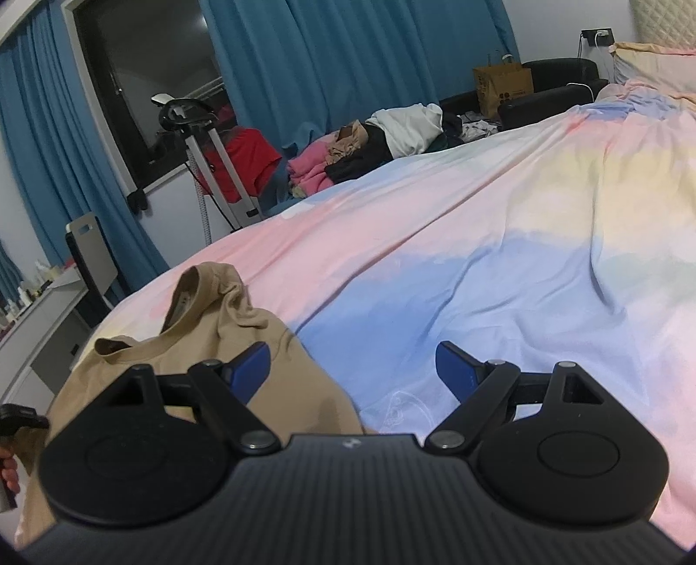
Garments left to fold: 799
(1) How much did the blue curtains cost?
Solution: I can't tell the price of the curtains from a photo.
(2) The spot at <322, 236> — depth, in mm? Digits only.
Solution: 426
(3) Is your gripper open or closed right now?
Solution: It's open.
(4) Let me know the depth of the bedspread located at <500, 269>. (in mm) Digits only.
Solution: 282
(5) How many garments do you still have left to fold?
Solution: I have 799 garments left to fold.
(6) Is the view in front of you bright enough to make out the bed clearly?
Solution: Yes, the scene is well lit and the bed is clear to see.
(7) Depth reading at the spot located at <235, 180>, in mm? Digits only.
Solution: 1181
